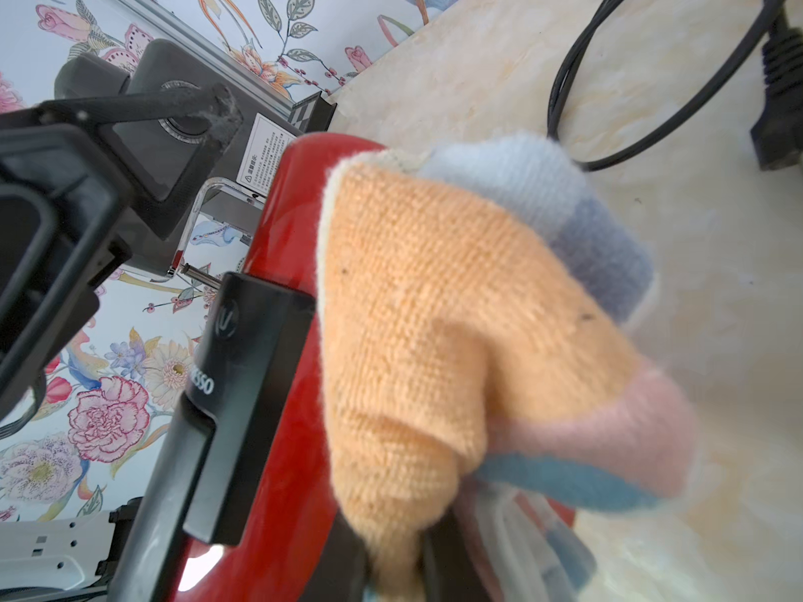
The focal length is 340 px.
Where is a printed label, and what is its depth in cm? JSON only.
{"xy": [267, 143], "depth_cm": 38.9}
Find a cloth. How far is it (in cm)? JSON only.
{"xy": [458, 270], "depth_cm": 5.5}
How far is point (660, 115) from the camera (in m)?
0.22
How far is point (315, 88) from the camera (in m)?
0.74
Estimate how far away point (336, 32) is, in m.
0.59
